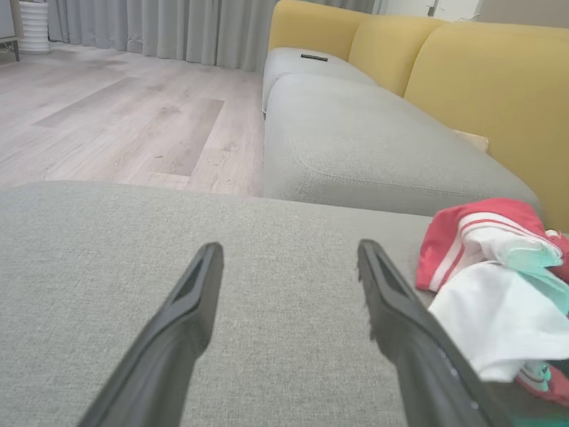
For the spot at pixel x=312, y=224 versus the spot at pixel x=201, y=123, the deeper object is the spot at pixel x=201, y=123.
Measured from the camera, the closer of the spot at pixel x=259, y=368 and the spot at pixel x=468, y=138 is the spot at pixel x=259, y=368.
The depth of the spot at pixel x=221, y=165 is 1.413 meters.
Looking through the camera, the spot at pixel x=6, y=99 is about 1.690 meters away.
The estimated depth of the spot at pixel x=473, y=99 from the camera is 1.083 meters.
